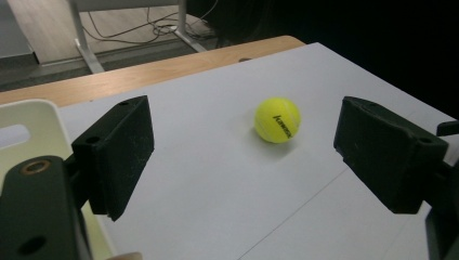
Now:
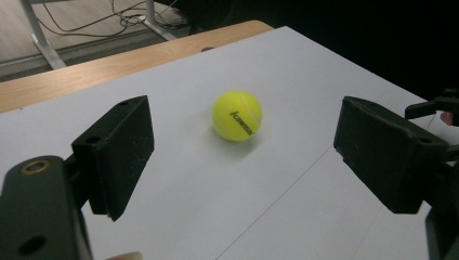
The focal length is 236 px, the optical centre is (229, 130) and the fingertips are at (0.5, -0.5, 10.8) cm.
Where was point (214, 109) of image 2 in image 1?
[258, 113]
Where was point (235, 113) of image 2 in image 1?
[278, 116]
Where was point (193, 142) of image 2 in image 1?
[235, 141]
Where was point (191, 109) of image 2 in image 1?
[232, 113]
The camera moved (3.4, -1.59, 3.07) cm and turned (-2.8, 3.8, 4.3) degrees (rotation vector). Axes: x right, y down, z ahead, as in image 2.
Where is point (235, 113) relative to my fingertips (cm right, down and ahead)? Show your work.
Same point in image 1: (278, 116)
Lens distortion: small
Corrected for the turn = (278, 116) rotated by (2.8, -3.8, -4.3) degrees = (260, 102)
Parallax in x = 260 - 235 = 25 px
Pixels from centre = 260 - 229 = 31 px
Depth = (focal length * move right - pixels from centre * move ahead) / parallax = (236 * 3.4 - 31 * 3.07) / 25 = (802.4 - 95.17) / 25 = 707.23 / 25 = 28.3 cm
Right of the camera = (x - centre x) * depth / focal length = (235 - 229) * 28.3 / 236 = 0.7 cm
Down from the camera = (y - centre y) * depth / focal length = (113 - 130) * 28.3 / 236 = -2.0 cm
From the fingertips = (right, down, depth) - fingertips = (0.7, -2.0, 28.3) - (0.5, -0.5, 10.8) = (0.2, -1.5, 17.5) cm
Is that point where the fingertips would close? no
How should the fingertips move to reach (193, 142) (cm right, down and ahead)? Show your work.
Same point in image 1: (235, 141)
Lens distortion: small
Corrected for the turn = (235, 141) rotated by (2.8, -3.8, -4.3) degrees = (220, 130)
Parallax in x = 220 - 193 = 27 px
Pixels from centre = 220 - 229 = -9 px
Depth = (focal length * move right - pixels from centre * move ahead) / parallax = (236 * 3.4 - (-9) * 3.07) / 27 = (802.4 - (-27.63)) / 27 = 830.03 / 27 = 30.7 cm
Right of the camera = (x - centre x) * depth / focal length = (193 - 229) * 30.7 / 236 = -4.7 cm
Down from the camera = (y - centre y) * depth / focal length = (142 - 130) * 30.7 / 236 = 1.6 cm
From the fingertips = (right, down, depth) - fingertips = (-4.7, 1.6, 30.7) - (0.5, -0.5, 10.8) = (-5.2, 2.1, 19.9) cm
Is that point where the fingertips would close? no
